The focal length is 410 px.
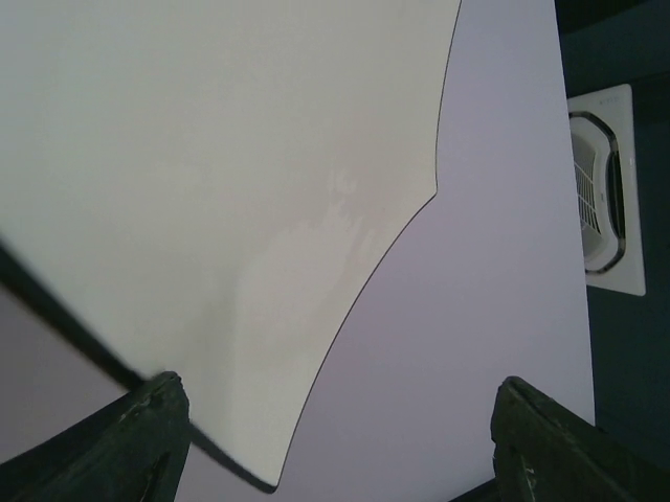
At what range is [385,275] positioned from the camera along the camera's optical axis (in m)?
0.621

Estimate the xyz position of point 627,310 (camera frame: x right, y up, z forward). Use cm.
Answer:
(147.5, -30.8, 203.9)

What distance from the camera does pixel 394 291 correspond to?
629mm

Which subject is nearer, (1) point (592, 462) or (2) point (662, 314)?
(1) point (592, 462)

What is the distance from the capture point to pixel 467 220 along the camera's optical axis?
65.5 centimetres

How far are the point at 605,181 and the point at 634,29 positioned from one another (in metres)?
0.728

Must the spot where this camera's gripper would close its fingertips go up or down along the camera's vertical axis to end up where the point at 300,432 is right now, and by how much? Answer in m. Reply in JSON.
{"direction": "down", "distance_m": 0.242}

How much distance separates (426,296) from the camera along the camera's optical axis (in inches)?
25.49

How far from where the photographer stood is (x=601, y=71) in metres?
1.928

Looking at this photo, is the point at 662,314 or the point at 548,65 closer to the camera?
the point at 548,65

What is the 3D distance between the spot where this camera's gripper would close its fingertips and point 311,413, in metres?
0.559

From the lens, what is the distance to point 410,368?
0.655 m

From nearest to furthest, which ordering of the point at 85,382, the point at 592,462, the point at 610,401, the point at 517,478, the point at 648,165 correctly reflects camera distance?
the point at 592,462
the point at 517,478
the point at 85,382
the point at 648,165
the point at 610,401

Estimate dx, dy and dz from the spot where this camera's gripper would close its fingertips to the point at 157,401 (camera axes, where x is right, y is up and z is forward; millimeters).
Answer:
(-36, 3, -16)

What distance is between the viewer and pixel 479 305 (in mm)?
682

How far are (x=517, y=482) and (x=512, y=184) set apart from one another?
662 millimetres

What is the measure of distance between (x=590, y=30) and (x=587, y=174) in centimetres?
77.2

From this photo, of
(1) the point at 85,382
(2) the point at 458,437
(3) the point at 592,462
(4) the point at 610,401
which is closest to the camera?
(3) the point at 592,462

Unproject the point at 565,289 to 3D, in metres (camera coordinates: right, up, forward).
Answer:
(0.418, -0.073, 0.735)

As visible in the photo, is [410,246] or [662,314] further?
[662,314]

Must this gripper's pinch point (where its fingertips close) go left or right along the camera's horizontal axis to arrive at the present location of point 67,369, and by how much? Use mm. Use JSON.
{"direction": "left", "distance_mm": 334}

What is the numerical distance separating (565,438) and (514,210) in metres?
0.675

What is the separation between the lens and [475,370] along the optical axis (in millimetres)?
695

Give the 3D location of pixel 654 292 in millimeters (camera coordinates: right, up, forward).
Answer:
(1516, -205, 1917)

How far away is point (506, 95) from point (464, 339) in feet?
1.315

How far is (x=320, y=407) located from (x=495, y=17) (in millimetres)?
658

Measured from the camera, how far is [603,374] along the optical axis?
7.414 feet
